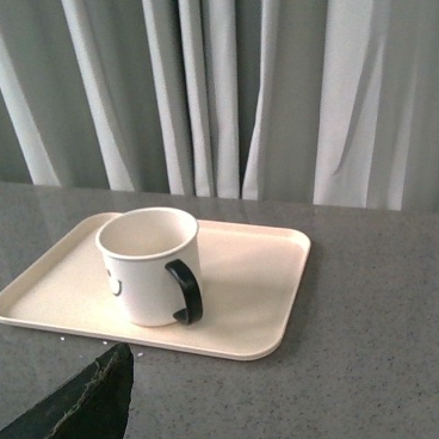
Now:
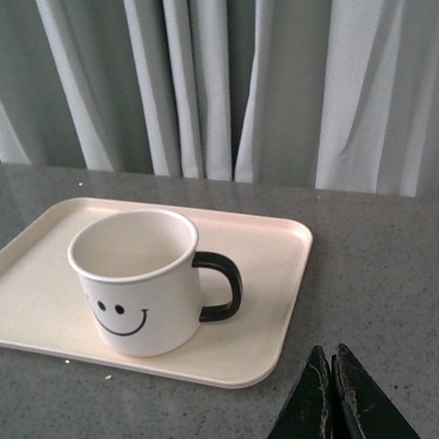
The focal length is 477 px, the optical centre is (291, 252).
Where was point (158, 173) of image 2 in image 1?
[173, 192]
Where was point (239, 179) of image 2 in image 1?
[245, 197]
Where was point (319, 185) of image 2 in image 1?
[316, 201]
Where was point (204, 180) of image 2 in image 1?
[215, 198]
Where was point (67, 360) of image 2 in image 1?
[105, 341]
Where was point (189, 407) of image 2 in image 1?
[208, 375]
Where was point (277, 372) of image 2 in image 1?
[281, 349]
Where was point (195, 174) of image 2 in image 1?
[206, 193]
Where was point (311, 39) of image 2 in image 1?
[308, 76]
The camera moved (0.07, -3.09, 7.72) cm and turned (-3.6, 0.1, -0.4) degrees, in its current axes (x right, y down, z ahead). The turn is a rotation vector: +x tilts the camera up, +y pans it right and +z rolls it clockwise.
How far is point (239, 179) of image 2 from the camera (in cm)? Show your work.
In image 1: (245, 197)
Lens distortion: small
Without the rotation = (245, 197) rotated by (3.6, -0.1, 0.4) degrees = (244, 166)
Disparity in y = 166 − 179 = -13 px
Pixels from centre = 166 − 252 = -86 px
Depth = (focal length × move down − pixels from centre × move ahead) / disparity = (477 × (-3.09) − (-86) × 7.72) / (-13) = (-1473.93 − (-663.92)) / (-13) = -810.01 / (-13) = 62.3 cm
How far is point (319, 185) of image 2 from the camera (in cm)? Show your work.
In image 1: (316, 201)
Lens distortion: small
Without the rotation = (316, 201) rotated by (3.6, -0.1, 0.4) degrees = (316, 171)
Disparity in y = 171 − 185 = -14 px
Pixels from centre = 171 − 252 = -81 px
Depth = (focal length × move down − pixels from centre × move ahead) / disparity = (477 × (-3.09) − (-81) × 7.72) / (-14) = (-1473.93 − (-625.32)) / (-14) = -848.61 / (-14) = 60.6 cm
